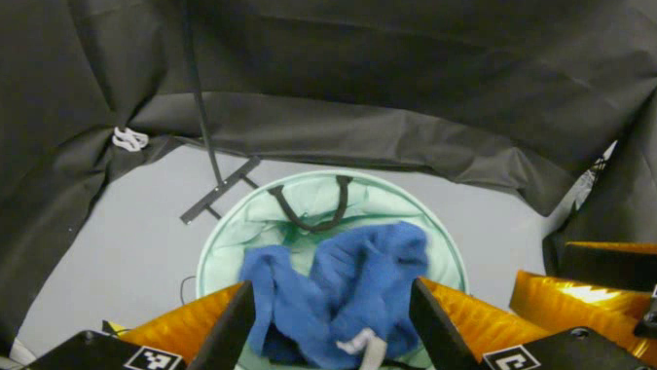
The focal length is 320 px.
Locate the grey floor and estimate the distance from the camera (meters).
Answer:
[125,253], 0.628 meters

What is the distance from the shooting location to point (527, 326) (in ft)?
0.317

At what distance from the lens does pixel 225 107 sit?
2.471 feet

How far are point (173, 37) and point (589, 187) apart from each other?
1.523m

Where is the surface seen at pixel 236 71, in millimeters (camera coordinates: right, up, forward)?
(-220, 296, 661)

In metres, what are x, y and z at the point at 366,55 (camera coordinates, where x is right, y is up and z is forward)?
(0.080, 0.310, 0.606)

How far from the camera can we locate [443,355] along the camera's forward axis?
0.353 ft

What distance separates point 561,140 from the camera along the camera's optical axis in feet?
2.611

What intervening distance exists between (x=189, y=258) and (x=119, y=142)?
16.74 inches

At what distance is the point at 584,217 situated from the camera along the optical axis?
82.4 centimetres

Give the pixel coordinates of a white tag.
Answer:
(368, 356)

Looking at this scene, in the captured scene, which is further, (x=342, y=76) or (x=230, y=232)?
(x=342, y=76)

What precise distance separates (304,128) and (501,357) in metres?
0.774

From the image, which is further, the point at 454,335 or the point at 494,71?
the point at 494,71

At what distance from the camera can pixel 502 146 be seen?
2.893ft

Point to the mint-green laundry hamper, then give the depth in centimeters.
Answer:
(217, 240), 37.6 centimeters

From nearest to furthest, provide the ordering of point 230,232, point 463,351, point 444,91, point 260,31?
point 463,351 → point 230,232 → point 260,31 → point 444,91

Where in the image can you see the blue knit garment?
(339, 288)

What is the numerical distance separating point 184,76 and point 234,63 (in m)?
0.147

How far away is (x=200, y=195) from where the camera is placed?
2.509 ft

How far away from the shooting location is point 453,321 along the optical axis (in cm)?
11.5
